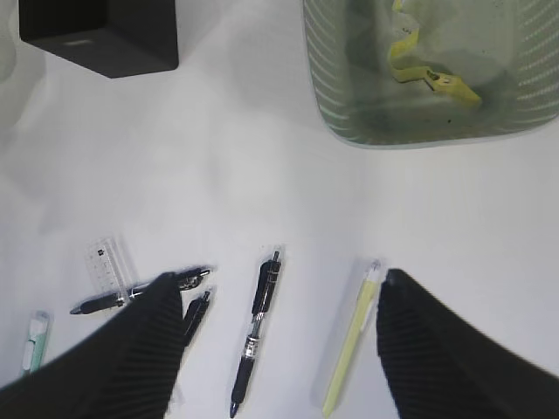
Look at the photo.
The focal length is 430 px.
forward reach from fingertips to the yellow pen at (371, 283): 0.17 metres
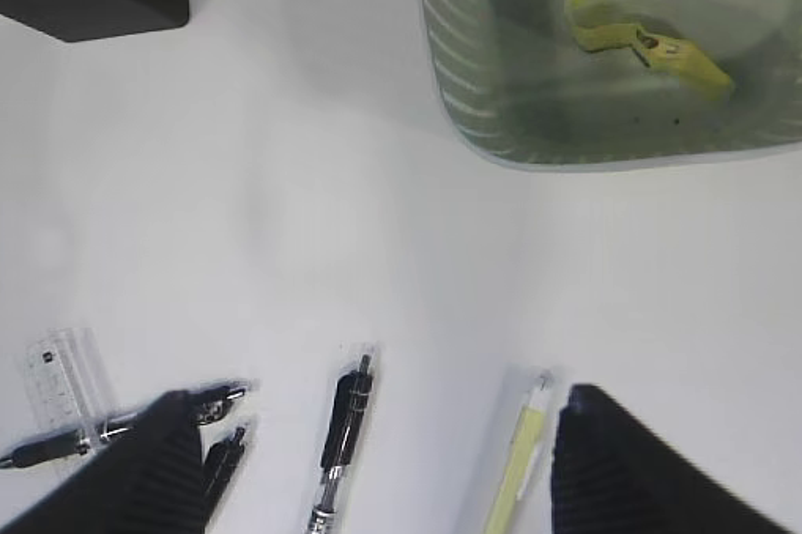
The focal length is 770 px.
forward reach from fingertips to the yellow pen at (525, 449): 0.17 metres
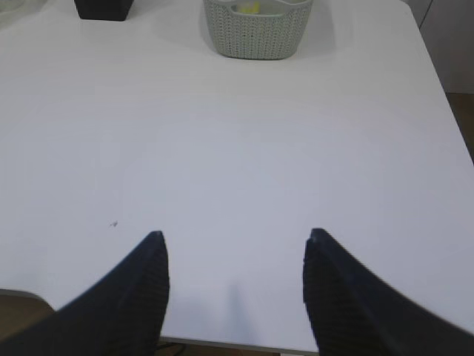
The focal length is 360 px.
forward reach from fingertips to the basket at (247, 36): 0.42 metres
